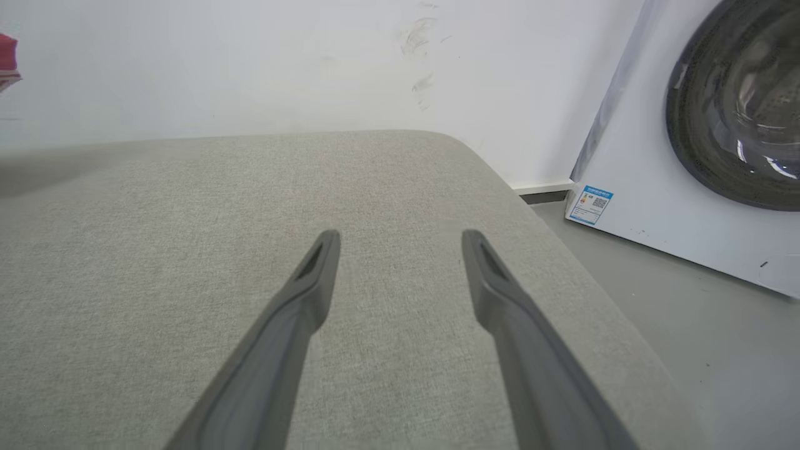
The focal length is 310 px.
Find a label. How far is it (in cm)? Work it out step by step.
Location: (590, 204)
Edges: (582, 222), (599, 189)
Span in the image = sqrt((599 - 582)^2 + (222 - 189)^2) = 37 px
Actual span: about 10.2 cm
Distance = focal length * actual span / span in the image = 310 * 10.2 / 37 = 85.5 cm
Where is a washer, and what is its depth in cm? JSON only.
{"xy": [650, 188], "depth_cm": 74.1}
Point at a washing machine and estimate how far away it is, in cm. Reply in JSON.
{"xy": [719, 125], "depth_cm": 60.6}
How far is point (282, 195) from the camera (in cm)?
31.2
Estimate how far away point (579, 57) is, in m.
0.73
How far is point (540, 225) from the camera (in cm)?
33.5
